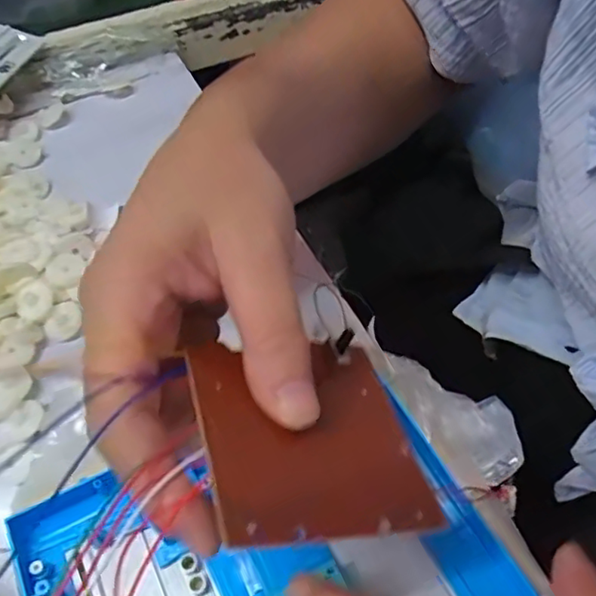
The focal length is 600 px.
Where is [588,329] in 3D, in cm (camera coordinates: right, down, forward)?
(13.0, 1.4, 27.0)

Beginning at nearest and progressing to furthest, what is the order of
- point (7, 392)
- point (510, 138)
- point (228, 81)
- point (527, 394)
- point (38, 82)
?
point (228, 81)
point (7, 392)
point (527, 394)
point (38, 82)
point (510, 138)

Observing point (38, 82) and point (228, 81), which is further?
point (38, 82)

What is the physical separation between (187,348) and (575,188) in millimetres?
170

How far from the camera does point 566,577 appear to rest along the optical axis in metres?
0.186

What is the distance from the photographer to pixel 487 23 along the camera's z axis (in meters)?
0.298

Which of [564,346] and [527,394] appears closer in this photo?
[564,346]

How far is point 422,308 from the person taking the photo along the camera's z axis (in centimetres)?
41.5

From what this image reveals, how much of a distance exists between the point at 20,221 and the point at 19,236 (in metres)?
0.017

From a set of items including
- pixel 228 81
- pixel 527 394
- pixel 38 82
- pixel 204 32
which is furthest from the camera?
pixel 204 32

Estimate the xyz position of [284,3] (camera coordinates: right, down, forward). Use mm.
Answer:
(-13, -276, 562)

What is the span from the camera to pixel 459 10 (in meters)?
0.296

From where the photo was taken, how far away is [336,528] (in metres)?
0.163

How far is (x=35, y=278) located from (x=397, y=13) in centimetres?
25.4

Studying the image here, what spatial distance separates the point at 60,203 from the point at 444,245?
0.658 meters

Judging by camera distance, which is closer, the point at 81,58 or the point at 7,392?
the point at 7,392

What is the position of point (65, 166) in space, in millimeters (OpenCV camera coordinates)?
(-167, -95, 428)

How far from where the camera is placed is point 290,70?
269mm

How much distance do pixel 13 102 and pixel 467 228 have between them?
67.4 centimetres

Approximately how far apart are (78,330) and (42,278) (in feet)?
0.131

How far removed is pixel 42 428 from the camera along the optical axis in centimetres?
30.1

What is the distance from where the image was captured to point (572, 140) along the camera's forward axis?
0.817 feet

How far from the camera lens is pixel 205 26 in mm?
541
